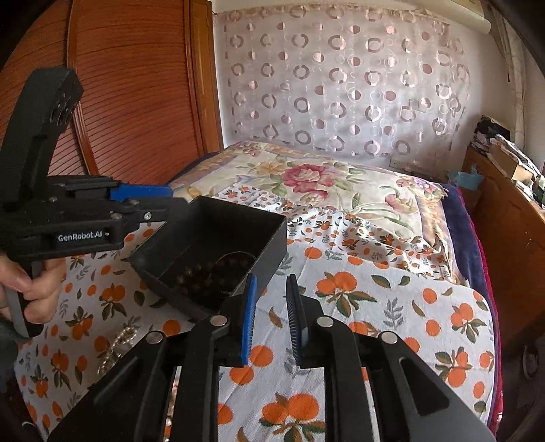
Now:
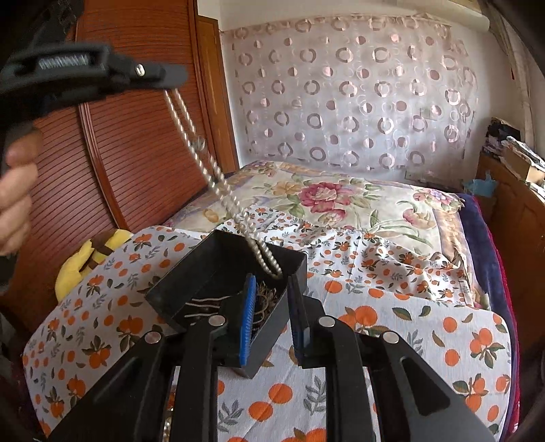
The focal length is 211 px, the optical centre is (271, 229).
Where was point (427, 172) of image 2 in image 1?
[413, 161]
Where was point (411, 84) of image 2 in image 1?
[403, 75]
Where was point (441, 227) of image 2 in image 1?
[423, 214]
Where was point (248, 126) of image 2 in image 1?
[235, 107]
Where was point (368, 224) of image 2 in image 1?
[350, 206]
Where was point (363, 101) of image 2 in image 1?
[352, 88]
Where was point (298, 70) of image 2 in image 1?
[288, 55]
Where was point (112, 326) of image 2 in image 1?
[95, 295]
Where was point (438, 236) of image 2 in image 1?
[420, 222]
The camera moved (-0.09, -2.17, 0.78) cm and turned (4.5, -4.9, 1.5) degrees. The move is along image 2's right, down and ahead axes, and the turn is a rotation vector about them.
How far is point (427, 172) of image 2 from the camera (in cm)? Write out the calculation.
Match in image 1: (413, 161)
Lens distortion: too large to triangulate
Depth by eye ≈ 142.8 cm
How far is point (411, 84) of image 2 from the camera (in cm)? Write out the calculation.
Match in image 1: (403, 75)
Lens distortion: too large to triangulate
Depth by eye ≈ 109.0 cm
